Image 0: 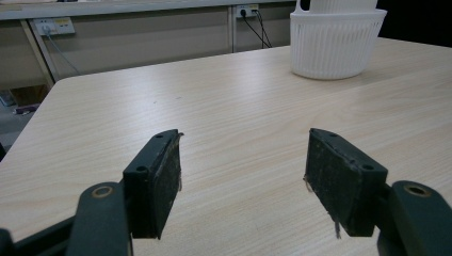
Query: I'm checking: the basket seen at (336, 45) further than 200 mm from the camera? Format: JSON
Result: {"value": true}
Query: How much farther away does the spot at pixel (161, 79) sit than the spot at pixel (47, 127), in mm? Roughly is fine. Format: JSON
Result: {"value_mm": 139}
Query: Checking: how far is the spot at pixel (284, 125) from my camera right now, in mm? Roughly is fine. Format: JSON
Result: {"value_mm": 269}
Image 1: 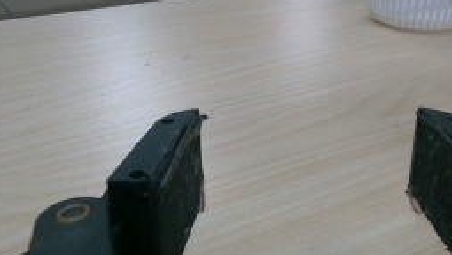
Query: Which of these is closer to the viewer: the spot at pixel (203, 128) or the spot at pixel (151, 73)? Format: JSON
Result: {"value": "spot at pixel (203, 128)"}
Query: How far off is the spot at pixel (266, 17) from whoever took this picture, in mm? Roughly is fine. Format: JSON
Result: {"value_mm": 440}
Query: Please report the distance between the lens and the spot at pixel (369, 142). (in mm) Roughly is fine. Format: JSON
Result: {"value_mm": 227}
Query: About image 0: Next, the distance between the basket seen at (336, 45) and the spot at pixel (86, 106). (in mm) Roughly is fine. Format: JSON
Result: {"value_mm": 384}
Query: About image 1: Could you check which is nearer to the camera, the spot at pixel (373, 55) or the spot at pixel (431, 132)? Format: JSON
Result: {"value": "spot at pixel (431, 132)"}
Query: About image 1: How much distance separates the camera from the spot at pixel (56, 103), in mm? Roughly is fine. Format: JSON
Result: {"value_mm": 299}
